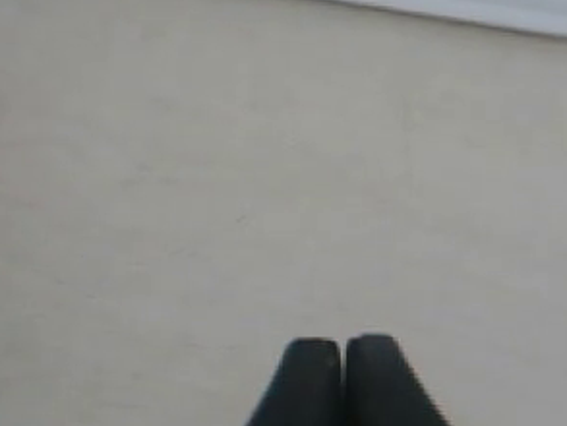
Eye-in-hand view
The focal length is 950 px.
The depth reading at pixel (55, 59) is 34.6 cm.
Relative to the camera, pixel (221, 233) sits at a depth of 32.3 cm.
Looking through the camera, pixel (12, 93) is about 34.6 cm away.
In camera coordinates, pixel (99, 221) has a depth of 33.1 cm.
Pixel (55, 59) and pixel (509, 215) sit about 17.0 cm from each other.
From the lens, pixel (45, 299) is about 32.8 cm away.
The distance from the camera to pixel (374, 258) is 31.4 cm.
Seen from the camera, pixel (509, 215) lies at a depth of 30.9 cm.
